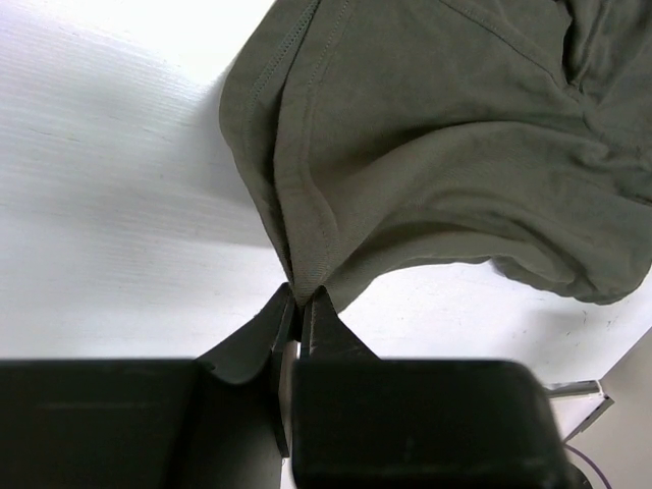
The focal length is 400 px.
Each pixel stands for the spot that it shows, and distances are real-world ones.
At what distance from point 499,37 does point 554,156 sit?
0.378 ft

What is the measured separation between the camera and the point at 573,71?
0.27 meters

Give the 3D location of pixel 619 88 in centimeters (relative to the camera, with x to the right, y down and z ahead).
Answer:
(22.6, -12.0, 29.6)

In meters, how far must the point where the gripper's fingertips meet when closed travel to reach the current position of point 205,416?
0.11

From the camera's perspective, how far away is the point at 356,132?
246 millimetres

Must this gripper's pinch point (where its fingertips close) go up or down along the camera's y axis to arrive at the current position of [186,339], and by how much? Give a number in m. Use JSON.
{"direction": "down", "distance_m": 0.050}

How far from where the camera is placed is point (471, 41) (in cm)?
23.4

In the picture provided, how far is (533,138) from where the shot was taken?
28.8 centimetres

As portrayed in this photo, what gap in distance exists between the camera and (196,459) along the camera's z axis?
0.122ft

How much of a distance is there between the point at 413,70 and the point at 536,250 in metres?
0.20

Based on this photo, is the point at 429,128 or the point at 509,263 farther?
the point at 509,263

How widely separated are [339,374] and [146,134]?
0.20 metres

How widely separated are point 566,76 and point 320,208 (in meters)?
0.22

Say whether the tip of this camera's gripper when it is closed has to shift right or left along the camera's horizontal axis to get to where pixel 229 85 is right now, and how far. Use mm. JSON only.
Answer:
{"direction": "left", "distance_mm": 40}

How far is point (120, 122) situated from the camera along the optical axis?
0.20 meters

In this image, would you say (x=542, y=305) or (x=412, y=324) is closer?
(x=412, y=324)

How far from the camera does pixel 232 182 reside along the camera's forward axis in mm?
236

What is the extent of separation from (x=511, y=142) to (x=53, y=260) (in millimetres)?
305

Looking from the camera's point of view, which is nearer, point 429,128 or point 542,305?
point 429,128

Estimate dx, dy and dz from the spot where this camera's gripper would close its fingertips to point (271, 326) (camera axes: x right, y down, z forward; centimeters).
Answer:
(-0.6, 0.3, -4.9)

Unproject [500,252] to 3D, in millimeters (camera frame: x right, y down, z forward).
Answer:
(149, 3, 325)

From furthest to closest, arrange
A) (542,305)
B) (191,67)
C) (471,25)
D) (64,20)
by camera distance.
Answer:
(542,305) → (471,25) → (191,67) → (64,20)

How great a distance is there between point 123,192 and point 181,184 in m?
0.03

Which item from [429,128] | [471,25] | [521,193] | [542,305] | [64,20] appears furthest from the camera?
[542,305]

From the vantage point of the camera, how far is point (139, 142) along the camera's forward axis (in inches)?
8.06

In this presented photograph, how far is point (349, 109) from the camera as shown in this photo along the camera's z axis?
237mm

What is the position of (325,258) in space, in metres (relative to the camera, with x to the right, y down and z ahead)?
(0.003, 0.004, 0.161)
